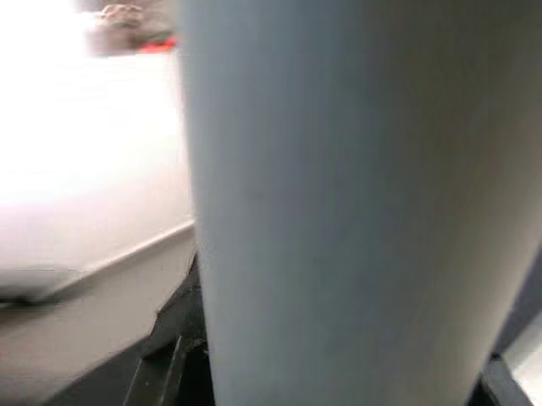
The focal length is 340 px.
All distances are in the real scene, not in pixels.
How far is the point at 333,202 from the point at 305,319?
2.1 cm

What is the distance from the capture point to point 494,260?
0.049m

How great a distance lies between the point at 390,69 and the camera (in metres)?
0.037

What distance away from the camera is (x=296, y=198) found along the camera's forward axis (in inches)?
1.75

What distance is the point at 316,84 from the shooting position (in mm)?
39

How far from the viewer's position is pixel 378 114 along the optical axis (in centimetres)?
3.9

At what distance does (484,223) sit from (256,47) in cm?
3.7

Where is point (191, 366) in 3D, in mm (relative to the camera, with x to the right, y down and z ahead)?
(-14, 30, 61)

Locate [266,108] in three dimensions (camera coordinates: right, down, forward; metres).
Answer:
(-0.001, -0.011, 0.042)

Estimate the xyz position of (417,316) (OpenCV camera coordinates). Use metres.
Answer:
(0.022, 0.018, 0.051)

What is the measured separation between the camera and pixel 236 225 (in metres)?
0.051

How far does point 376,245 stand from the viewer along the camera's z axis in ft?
0.149

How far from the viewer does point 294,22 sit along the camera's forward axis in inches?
1.45

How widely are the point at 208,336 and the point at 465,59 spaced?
0.059m

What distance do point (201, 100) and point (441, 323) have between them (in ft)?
0.162

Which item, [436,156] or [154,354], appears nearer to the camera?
[436,156]

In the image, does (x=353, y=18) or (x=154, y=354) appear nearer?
(x=353, y=18)

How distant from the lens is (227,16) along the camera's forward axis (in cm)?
4.0

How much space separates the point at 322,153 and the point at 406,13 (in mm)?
17

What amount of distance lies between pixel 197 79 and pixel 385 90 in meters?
0.025
